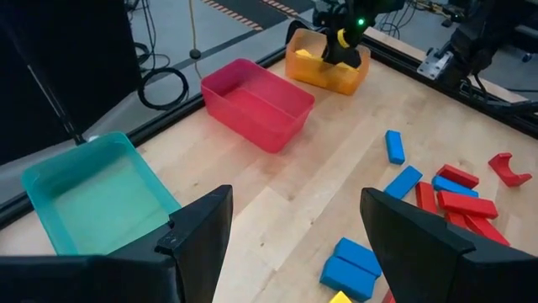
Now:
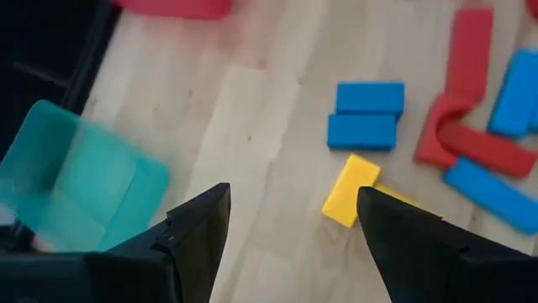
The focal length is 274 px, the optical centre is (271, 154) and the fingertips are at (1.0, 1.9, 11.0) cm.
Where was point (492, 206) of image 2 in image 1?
out of view
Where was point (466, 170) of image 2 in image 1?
out of view
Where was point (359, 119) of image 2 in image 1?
[350, 268]
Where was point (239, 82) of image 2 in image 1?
[269, 201]
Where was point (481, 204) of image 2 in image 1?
out of view
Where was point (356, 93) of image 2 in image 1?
[352, 248]
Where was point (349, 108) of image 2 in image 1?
[344, 257]
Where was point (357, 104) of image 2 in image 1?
[352, 257]
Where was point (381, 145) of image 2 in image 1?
[361, 293]
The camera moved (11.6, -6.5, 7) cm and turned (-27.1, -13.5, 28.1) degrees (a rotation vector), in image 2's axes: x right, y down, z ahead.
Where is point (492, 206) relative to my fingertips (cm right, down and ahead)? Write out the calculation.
Same point in image 1: out of view, so can't triangulate
Estimated depth ≈ 22.2 cm
Right of the camera ≈ 18.2 cm
Down from the camera ≈ 4.3 cm
From the fingertips = (right, down, depth) − fingertips = (18.2, 4.3, 22.2) − (1.0, 1.9, 11.0) = (17.2, 2.4, 11.2) cm
Would the fingertips close on that exact spot? no
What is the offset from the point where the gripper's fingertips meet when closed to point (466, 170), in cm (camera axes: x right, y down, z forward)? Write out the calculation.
Same point in image 1: out of view, so can't triangulate
Estimated depth ≈ 23.0 cm
Right of the camera ≈ 16.6 cm
Down from the camera ≈ 1.4 cm
From the fingertips = (right, down, depth) − fingertips = (16.6, 1.4, 23.0) − (1.0, 1.9, 11.0) = (15.6, -0.5, 12.0) cm
Would the fingertips close on that exact spot? no
